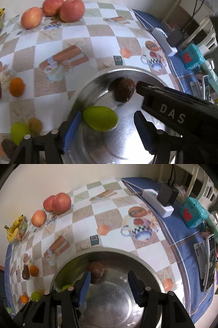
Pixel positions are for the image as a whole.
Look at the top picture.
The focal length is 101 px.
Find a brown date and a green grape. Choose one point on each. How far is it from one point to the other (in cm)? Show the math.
Brown date: pixel (123, 90), depth ≈ 17.7 cm
Green grape: pixel (99, 118), depth ≈ 13.5 cm
Difference across the image ≈ 5.4 cm
Depth difference = 17.7 - 13.5 = 4.2 cm
Distance = √(difference across the image² + depth difference²) = √(5.4² + 4.2²) = 6.8 cm
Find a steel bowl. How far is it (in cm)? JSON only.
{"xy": [120, 162], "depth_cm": 14.1}
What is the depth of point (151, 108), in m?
0.071
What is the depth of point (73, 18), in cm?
22.5
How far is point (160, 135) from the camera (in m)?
0.066
